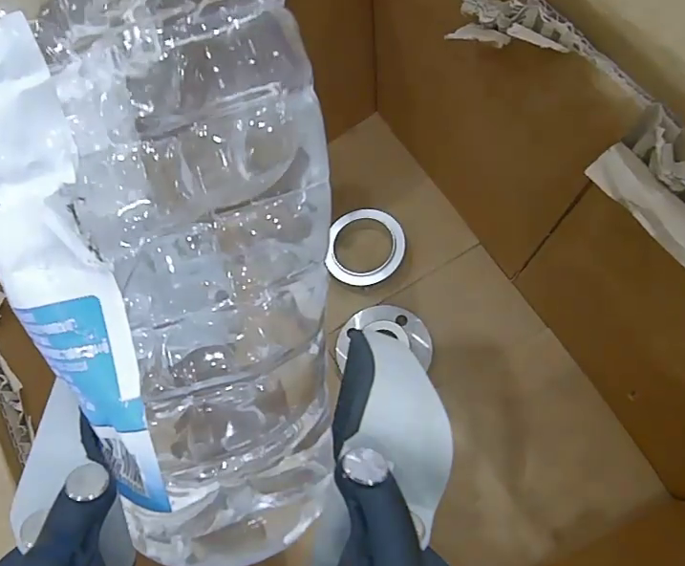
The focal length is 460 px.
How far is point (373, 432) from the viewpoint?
93mm

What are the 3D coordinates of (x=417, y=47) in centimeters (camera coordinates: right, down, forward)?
(3.7, -11.6, 25.8)

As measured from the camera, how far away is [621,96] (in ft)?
0.53

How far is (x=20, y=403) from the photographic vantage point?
160mm

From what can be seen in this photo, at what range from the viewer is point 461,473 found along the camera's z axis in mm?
271

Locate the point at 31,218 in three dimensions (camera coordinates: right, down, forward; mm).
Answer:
(-48, -10, 65)

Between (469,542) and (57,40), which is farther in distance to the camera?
(469,542)

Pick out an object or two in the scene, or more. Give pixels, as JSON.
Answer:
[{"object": "bottle", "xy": [138, 126]}]

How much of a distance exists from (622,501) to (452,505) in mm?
84

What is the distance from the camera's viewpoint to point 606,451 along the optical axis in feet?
0.88

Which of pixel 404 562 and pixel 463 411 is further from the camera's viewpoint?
pixel 463 411

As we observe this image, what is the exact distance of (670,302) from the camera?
195 mm

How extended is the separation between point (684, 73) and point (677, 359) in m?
0.11

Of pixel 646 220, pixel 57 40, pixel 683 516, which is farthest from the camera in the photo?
pixel 683 516

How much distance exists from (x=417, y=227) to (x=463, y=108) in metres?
0.09

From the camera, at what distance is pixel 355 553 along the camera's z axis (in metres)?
0.07

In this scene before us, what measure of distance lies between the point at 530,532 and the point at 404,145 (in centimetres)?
24.6

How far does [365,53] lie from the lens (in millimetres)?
298
